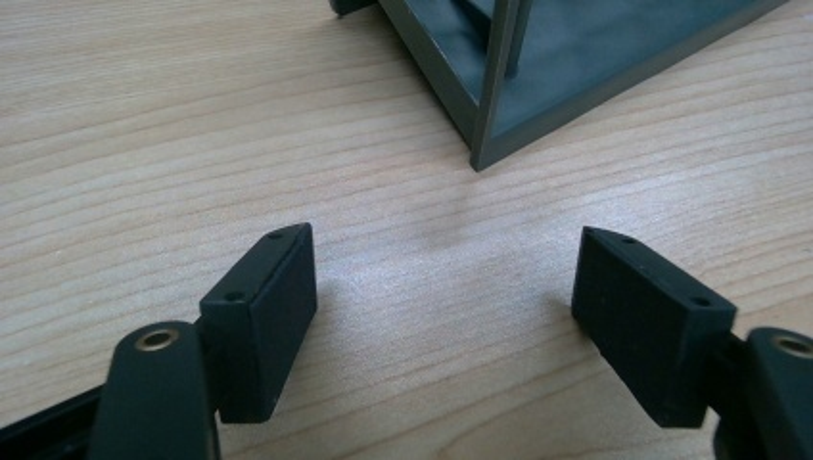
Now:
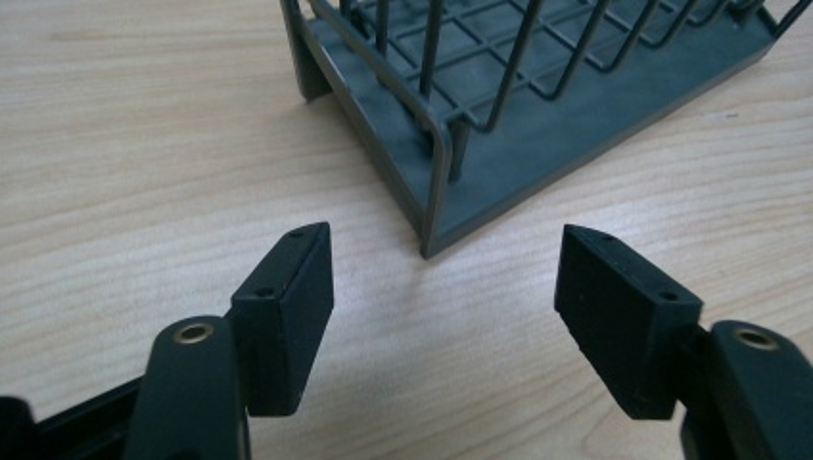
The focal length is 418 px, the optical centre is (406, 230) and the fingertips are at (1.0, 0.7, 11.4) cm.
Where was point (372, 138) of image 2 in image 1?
[415, 31]
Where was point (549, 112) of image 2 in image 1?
[619, 3]
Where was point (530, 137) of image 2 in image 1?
[597, 31]
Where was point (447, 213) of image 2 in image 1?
[503, 115]
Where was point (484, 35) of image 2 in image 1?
out of view
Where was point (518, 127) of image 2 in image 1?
[583, 19]
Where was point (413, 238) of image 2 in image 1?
[462, 150]
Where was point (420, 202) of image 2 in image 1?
[473, 98]
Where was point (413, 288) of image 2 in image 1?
[463, 202]
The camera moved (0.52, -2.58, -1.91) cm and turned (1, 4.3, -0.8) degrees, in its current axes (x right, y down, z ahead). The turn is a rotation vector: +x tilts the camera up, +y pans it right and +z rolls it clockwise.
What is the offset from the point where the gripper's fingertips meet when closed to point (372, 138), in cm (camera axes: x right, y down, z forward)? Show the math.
Same point in image 1: (415, 31)
Lens distortion: small
Without the rotation = (415, 31) rotated by (-1, -4.3, 0.8) degrees = (386, 40)
Parallax in y = 40 − 138 = -98 px
Pixels from centre = 40 − 230 = -190 px
Depth = (focal length × move down − pixels from centre × move ahead) ÷ parallax = (418 × (-2.58) − (-190) × (-1.91)) ÷ (-98) = (-1078.44 − 362.9) ÷ (-98) = -1441.34 ÷ (-98) = 14.7 cm
Right of the camera = (x − centre x) × depth ÷ focal length = (372 − 406) × 14.7 ÷ 418 = -1.2 cm
Down from the camera = (y − centre y) × depth ÷ focal length = (138 − 230) × 14.7 ÷ 418 = -3.2 cm
From the fingertips = (right, down, depth) − fingertips = (-1.2, -3.2, 14.7) − (1.0, 0.7, 11.4) = (-2.2, -3.9, 3.3) cm
Between the fingers? no
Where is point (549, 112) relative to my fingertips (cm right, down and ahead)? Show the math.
Same point in image 1: (619, 3)
Lens distortion: small
Without the rotation = (619, 3) rotated by (-1, -4.3, 0.8) degrees = (582, 23)
Parallax in y = 23 − 112 = -89 px
Pixels from centre = 23 − 230 = -207 px
Depth = (focal length × move down − pixels from centre × move ahead) ÷ parallax = (418 × (-2.58) − (-207) × (-1.91)) ÷ (-89) = (-1078.44 − 395.37) ÷ (-89) = -1473.81 ÷ (-89) = 16.6 cm
Right of the camera = (x − centre x) × depth ÷ focal length = (549 − 406) × 16.6 ÷ 418 = 5.7 cm
Down from the camera = (y − centre y) × depth ÷ focal length = (112 − 230) × 16.6 ÷ 418 = -4.7 cm
From the fingertips = (right, down, depth) − fingertips = (5.7, -4.7, 16.6) − (1.0, 0.7, 11.4) = (4.7, -5.4, 5.2) cm
Between the fingers? no
